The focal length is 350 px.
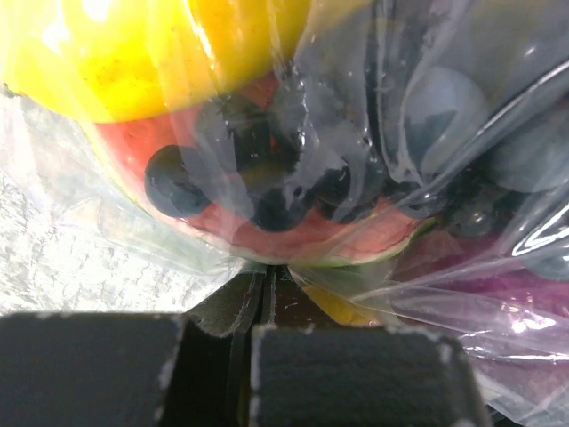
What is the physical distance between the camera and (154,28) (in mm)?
72

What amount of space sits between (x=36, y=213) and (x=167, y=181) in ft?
0.325

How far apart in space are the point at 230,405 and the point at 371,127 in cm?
6.6

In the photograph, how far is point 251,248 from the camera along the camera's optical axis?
0.342 feet

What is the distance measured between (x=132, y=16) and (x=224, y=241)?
0.198 feet

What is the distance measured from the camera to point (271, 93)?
7.9cm

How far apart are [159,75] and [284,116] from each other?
2.9cm

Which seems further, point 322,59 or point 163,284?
point 163,284

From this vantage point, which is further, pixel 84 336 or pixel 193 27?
pixel 193 27

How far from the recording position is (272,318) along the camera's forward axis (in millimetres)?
77

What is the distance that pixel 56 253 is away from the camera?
0.525ft

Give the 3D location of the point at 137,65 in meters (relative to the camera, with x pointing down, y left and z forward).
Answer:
(-0.033, 0.032, 0.076)

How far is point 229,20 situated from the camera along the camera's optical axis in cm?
7.0

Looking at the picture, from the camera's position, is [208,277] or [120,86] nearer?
[120,86]

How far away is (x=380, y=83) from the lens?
0.078 metres

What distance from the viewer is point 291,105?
80mm

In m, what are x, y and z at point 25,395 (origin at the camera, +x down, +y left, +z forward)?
(0.015, 0.022, 0.029)
